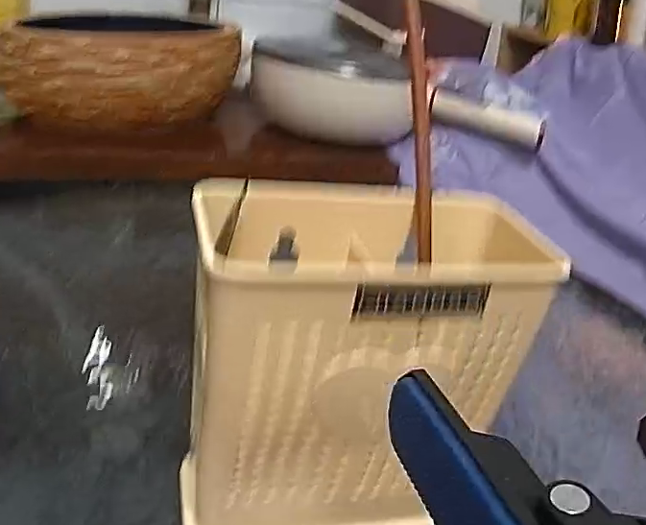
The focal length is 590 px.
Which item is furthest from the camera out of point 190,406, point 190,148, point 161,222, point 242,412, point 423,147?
point 190,148

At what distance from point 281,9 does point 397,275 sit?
1084mm

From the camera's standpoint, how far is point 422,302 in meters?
0.204

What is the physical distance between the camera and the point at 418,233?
0.263 m

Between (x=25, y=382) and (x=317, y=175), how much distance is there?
55.3cm

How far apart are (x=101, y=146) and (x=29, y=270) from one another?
0.330m

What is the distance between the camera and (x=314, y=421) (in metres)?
0.222

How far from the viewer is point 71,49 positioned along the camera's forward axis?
664 millimetres

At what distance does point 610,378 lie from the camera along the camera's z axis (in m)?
0.443

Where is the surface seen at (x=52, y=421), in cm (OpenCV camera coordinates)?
(-15.1, 9.5, 30.5)

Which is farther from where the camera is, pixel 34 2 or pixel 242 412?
pixel 34 2

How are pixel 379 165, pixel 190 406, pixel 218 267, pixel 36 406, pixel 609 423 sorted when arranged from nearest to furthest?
pixel 218 267, pixel 36 406, pixel 190 406, pixel 609 423, pixel 379 165

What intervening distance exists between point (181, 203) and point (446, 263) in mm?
396

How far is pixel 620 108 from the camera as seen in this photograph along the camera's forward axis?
966 mm

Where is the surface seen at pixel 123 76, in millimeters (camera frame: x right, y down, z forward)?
(-251, -240, 698)

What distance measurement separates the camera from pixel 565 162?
84.0 cm

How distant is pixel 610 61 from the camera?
1.010 metres

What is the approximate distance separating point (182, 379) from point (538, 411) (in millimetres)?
250

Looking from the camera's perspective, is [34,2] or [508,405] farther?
[34,2]

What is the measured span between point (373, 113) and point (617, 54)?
584 millimetres

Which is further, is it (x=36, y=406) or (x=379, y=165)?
(x=379, y=165)

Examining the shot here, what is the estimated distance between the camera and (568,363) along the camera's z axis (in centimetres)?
45.7

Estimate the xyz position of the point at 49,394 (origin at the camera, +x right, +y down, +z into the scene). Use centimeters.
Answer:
(-16.1, 8.4, 32.3)
